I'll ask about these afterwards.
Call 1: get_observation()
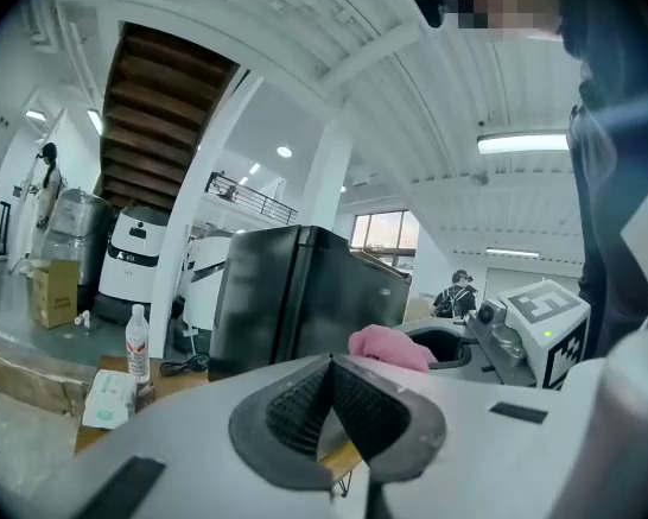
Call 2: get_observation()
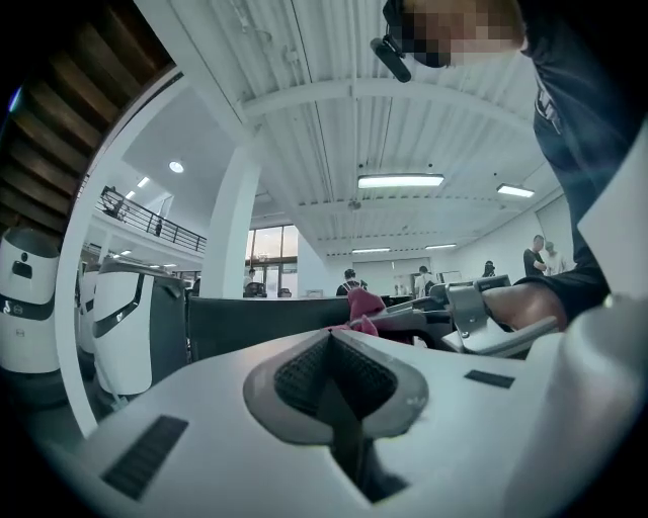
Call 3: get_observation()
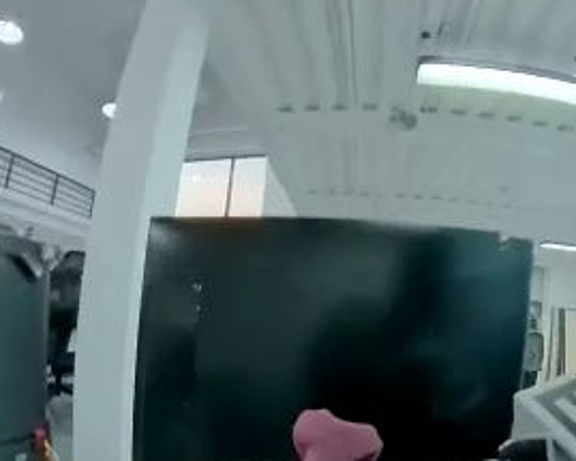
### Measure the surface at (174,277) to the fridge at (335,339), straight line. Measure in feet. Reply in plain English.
0.6 feet

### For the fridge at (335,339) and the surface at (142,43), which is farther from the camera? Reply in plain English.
The surface at (142,43) sits farther back.

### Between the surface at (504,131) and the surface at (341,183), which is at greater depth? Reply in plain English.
The surface at (341,183) is the farther one.

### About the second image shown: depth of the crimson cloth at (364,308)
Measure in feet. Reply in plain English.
The crimson cloth at (364,308) sits about 0.6 feet away.

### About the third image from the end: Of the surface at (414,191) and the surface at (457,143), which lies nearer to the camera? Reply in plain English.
The surface at (457,143) is closer to the camera.

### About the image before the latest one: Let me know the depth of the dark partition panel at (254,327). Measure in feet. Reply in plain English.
It's 0.7 feet away.

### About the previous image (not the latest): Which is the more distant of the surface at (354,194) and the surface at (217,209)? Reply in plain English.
The surface at (354,194) is farther.

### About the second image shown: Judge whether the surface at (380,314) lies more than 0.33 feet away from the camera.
yep

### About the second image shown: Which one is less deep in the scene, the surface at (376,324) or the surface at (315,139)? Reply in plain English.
That's the surface at (376,324).

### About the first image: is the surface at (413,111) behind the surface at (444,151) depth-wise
nope

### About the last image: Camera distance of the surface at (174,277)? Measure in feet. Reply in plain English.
I'd estimate 1.1 feet.

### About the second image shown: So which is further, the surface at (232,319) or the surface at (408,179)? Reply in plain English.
It's the surface at (408,179).

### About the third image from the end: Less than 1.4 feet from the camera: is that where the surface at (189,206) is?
nope

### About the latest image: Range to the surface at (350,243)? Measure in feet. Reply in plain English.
It's 1.0 feet away.

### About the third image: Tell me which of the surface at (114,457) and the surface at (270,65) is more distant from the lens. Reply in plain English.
The surface at (270,65) is further away.

